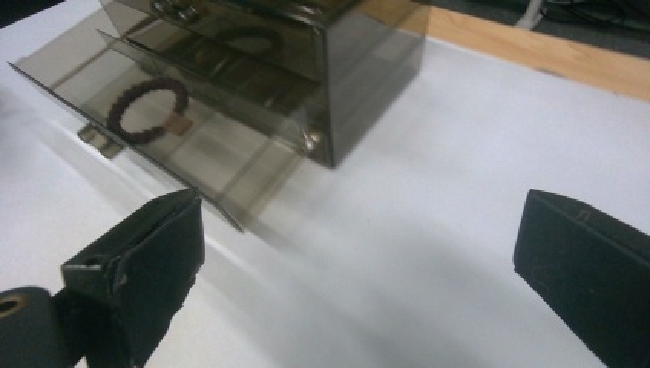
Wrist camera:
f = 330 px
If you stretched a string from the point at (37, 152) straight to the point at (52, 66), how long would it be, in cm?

Estimated: 6.9 cm.

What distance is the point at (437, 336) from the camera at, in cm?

16.7 cm, roughly.

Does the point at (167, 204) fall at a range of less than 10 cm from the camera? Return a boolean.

true

